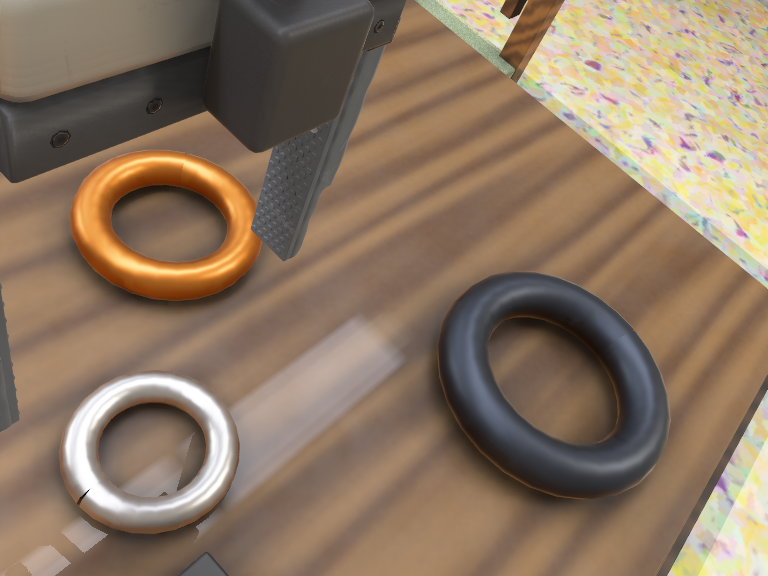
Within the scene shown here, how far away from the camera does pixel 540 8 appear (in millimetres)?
1227

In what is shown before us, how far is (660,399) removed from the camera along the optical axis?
479 millimetres

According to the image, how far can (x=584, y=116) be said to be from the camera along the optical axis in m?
2.210

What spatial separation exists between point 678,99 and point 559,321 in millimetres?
2260

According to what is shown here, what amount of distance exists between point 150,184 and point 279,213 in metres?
0.200

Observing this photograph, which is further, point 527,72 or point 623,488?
point 527,72

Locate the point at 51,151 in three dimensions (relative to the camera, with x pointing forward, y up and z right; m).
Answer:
(0.153, 0.029, -0.071)

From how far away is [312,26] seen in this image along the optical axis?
155 millimetres

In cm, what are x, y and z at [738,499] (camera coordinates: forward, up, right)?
(150.5, -44.6, 74.8)

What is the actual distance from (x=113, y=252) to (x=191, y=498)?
15.4 cm

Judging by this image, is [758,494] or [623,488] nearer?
[623,488]

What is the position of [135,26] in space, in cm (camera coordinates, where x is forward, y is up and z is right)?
(14.5, 5.3, -5.0)

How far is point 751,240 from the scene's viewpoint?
6.906ft

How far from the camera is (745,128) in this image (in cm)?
251.4

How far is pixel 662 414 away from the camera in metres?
0.471

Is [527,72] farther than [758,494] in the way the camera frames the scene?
Yes

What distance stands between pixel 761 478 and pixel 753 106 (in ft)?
5.331

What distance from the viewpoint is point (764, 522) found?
1491 millimetres

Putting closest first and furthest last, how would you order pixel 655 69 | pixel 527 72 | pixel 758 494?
pixel 758 494 → pixel 527 72 → pixel 655 69

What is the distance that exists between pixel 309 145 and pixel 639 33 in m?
2.756

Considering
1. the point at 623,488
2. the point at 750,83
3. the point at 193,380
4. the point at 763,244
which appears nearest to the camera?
the point at 193,380

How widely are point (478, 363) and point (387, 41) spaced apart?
0.842 feet

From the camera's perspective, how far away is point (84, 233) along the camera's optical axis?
0.423m
